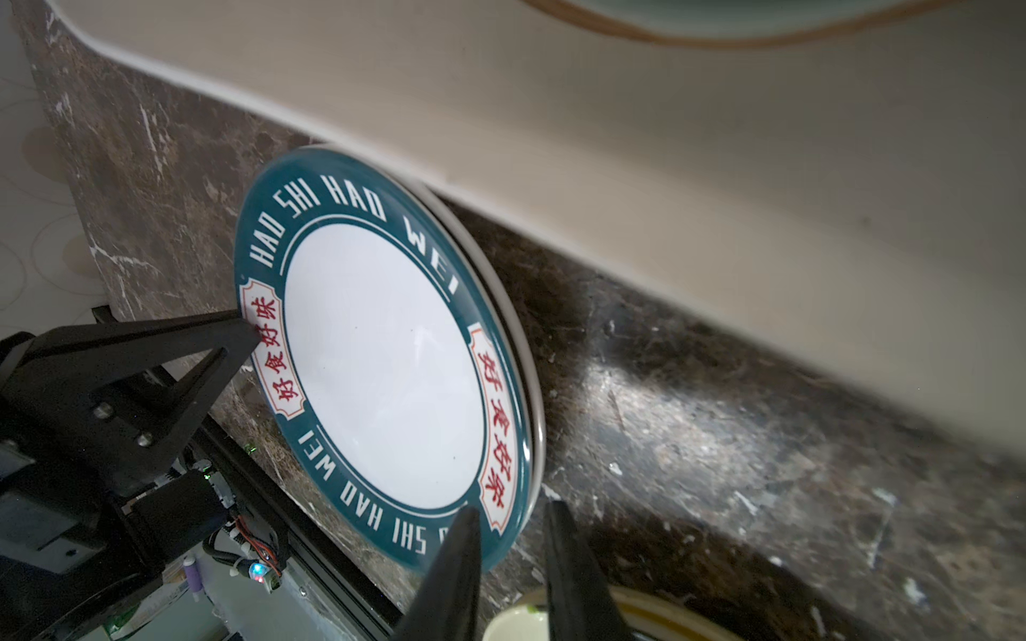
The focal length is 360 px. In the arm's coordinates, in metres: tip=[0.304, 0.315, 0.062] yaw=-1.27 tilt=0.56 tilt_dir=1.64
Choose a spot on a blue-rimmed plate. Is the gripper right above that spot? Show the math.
Blue-rimmed plate: at (386, 354)
Going straight down, the gripper lands at: (576, 423)
Gap right in the image: about -0.086 m
Gap up in the image: about 0.009 m
Image right, in the arm's axes = (cos(yaw), sin(yaw)) = (cos(-1.27), sin(-1.27)) = (0.296, -0.955)
Image up, in the arm's axes = (-sin(yaw), cos(yaw)) = (0.955, 0.296)
Move = gap right * image right + gap up * image up = -0.086 * (0.296, -0.955) + 0.009 * (0.955, 0.296) = (-0.017, 0.085) m
Target = tip + move = (0.304, 0.315) + (-0.017, 0.085) = (0.287, 0.400) m
Distance to move = sqrt((-0.017)^2 + 0.085^2) = 0.087 m
Lined up (within 0.02 m)? 0.087 >= 0.02, so no
